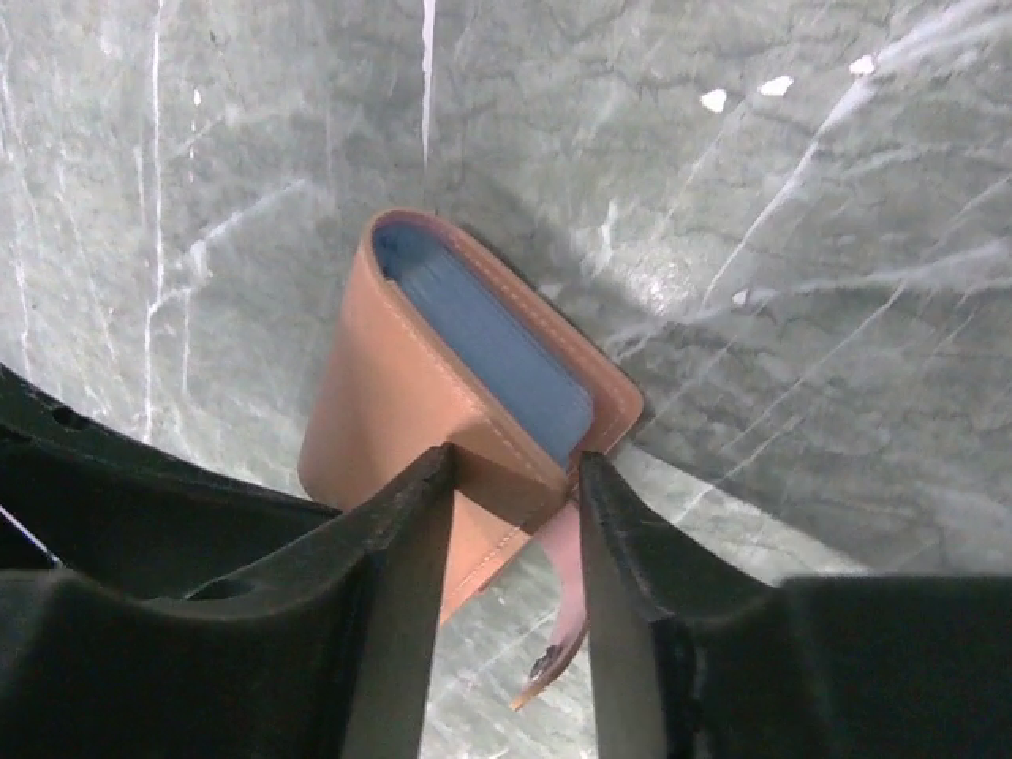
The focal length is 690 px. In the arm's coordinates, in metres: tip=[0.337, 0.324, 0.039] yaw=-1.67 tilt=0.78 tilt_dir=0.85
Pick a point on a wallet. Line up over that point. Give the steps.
Wallet: at (381, 396)
Going straight down, the gripper lands at: (514, 462)
Gap right in the image ≈ -0.036 m
Gap up in the image ≈ 0.006 m
Image right, in the arm's axes = (cos(yaw), sin(yaw)) = (cos(-1.67), sin(-1.67)) = (-0.099, -0.995)
Image up, in the arm's axes = (-sin(yaw), cos(yaw)) = (0.995, -0.099)
Move = gap right × image right + gap up × image up = -0.036 × (-0.099, -0.995) + 0.006 × (0.995, -0.099) = (0.010, 0.035) m
New position = tip + move = (0.337, 0.324) + (0.010, 0.035) = (0.347, 0.359) m
Distance to move = √(0.010² + 0.035²) = 0.036 m
Lined up to begin with (within 0.02 m)? 0.036 ≥ 0.02, so no
